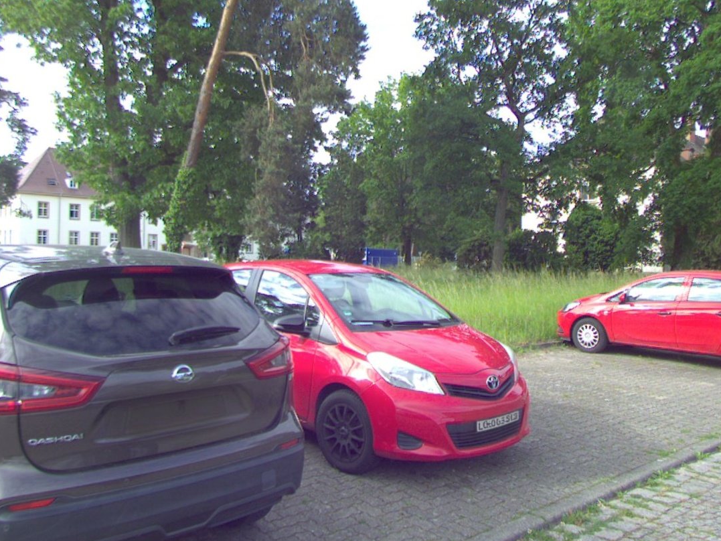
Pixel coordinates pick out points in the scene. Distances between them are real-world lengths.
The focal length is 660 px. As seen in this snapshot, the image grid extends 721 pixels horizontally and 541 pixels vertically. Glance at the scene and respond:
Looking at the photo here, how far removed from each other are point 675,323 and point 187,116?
72.1 feet

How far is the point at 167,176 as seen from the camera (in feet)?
97.9

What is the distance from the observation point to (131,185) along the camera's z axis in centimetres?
3069

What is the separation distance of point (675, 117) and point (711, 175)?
7971mm

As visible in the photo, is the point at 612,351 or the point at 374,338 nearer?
the point at 374,338

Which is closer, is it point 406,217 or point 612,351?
point 612,351

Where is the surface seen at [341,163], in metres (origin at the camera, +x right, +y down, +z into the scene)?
(-1.74, -9.03, 57.71)

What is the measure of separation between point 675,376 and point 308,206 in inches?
2028

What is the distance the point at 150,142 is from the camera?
2948cm

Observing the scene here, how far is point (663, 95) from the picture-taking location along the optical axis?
4356cm

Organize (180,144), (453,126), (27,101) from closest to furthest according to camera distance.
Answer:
(180,144)
(453,126)
(27,101)

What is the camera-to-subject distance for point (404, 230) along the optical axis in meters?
59.4

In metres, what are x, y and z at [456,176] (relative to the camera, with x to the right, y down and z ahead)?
(5.02, -4.75, 34.96)

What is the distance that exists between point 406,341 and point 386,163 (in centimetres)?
4862

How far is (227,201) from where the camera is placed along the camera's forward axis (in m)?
29.1

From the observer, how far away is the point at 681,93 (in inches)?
1527

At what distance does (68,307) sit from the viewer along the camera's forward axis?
10.4ft

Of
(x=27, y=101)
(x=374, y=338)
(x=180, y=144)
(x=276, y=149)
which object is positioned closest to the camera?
(x=374, y=338)

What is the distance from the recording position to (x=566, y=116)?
129ft

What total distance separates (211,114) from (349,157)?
29296mm

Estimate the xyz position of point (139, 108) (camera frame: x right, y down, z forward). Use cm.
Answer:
(-898, -631, 2655)

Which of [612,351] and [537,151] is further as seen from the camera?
[537,151]

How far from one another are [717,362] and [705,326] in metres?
0.98
